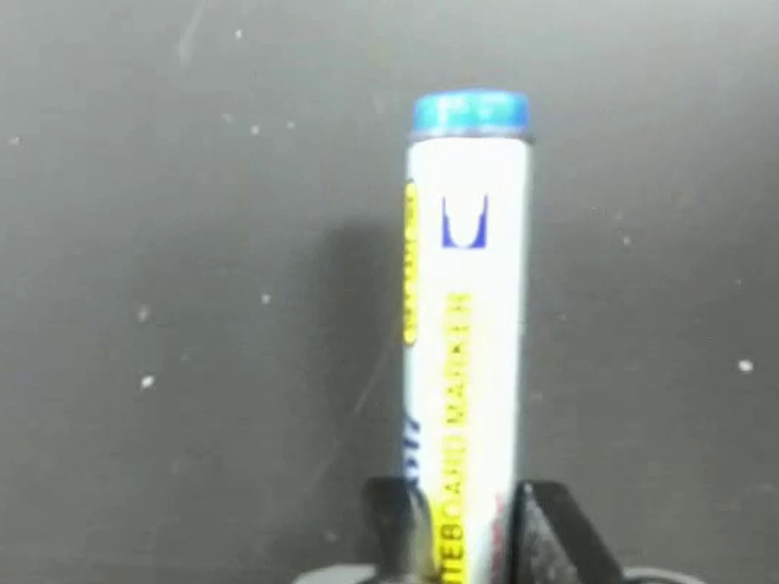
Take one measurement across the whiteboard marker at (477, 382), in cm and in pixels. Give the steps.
Actual size ≈ 1.8 cm
Endpoints: (404, 379), (521, 384)
Apparent size = √((521 - 404)² + (384 - 379)²) = 117 px
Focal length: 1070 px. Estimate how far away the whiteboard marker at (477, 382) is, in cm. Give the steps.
Depth = focal length × actual size / apparent size = 1070 × 1.8 / 117 = 16.5 cm
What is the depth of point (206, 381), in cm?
21.2
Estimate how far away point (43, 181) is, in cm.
20.4
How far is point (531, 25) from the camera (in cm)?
20.6
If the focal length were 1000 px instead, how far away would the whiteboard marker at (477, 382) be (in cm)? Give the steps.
Depth = focal length × actual size / apparent size = 1000 × 1.8 / 117 = 15.4 cm
